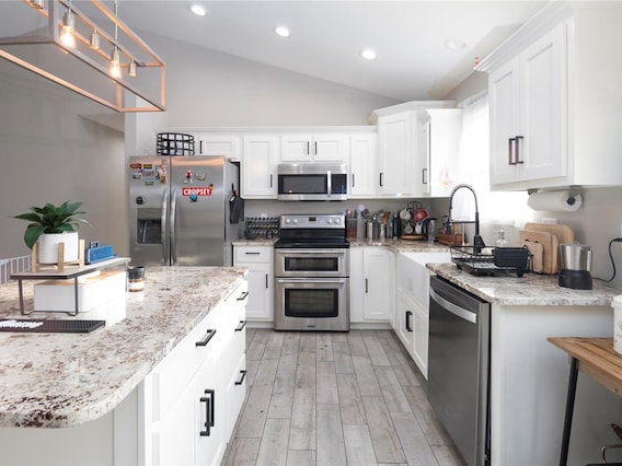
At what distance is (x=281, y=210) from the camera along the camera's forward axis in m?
4.46

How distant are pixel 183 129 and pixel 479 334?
372 centimetres

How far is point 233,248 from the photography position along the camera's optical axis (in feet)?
12.6

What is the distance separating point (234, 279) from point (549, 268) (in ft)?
5.49

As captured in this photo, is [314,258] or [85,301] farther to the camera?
[314,258]

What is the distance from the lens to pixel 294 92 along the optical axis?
14.6ft

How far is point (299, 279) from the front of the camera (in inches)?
145

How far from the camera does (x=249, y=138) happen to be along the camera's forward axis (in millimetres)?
4100

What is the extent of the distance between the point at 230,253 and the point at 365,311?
1.52m

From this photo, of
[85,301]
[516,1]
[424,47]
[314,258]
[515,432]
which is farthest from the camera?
[314,258]

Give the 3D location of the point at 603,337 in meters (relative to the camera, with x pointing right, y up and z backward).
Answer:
(1.21, -0.43, -1.45)

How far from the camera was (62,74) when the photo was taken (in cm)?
471

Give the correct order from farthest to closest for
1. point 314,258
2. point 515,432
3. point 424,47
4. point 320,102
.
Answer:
point 320,102, point 314,258, point 424,47, point 515,432

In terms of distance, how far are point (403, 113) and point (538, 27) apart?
6.75 feet

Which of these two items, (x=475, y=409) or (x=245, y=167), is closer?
(x=475, y=409)

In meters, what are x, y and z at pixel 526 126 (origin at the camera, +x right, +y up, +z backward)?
(1.10, 0.55, -1.81)

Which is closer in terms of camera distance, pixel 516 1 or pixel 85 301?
pixel 85 301

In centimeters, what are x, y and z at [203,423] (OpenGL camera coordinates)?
(-40, -71, -137)

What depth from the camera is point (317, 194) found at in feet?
13.0

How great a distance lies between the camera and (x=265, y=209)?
4477 mm

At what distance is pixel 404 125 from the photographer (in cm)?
372

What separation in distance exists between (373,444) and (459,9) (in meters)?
2.79

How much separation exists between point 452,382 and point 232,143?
3.32 metres
